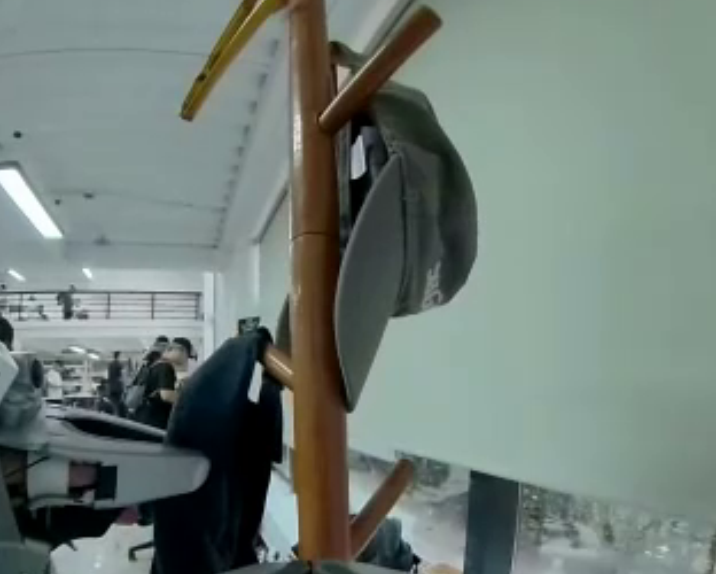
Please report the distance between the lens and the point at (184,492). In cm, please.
16.0 cm
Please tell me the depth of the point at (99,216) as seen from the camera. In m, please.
3.019 m
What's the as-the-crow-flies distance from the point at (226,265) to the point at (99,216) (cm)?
149.0 cm
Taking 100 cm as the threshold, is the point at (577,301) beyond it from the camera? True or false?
false
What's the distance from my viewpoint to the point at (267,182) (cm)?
263.0 cm
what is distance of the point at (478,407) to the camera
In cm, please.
79.8 cm
